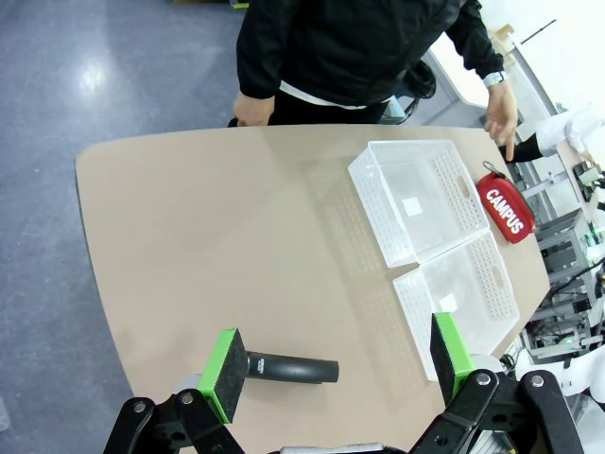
measured depth of the desk near <218, 245>:
17.1 in
closer to camera (the floor near <91, 81> vs the black stapler near <288, 368>):
the black stapler
the point at <451, 383> distance from lens:
3.9 in
the point at <465, 80> depth value:
43.7 in
camera range to the point at <398, 380>:
20.0 in
Euclidean the desk near <218, 245>–the point at <111, 121>:
47.8 in
distance between the floor near <91, 81> and the black stapler near <288, 368>:
61.7 in
sensor-to-point at <403, 269> distance:
23.2 in
